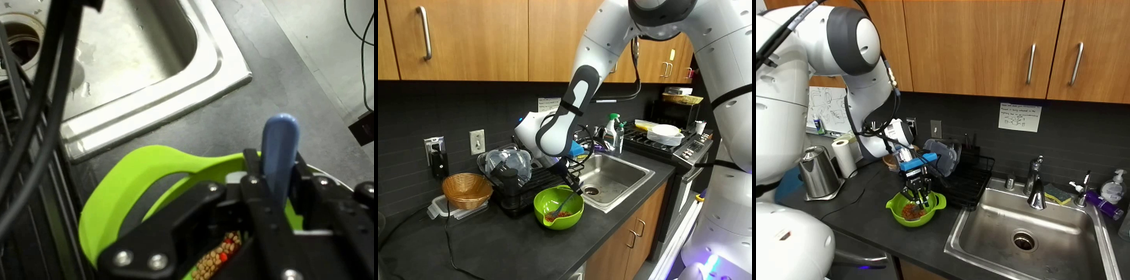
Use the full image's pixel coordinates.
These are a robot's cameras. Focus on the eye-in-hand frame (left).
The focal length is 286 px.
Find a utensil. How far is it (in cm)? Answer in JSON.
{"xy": [281, 136], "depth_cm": 14.2}
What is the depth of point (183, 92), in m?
0.297
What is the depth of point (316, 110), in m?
0.309
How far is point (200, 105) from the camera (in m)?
0.298
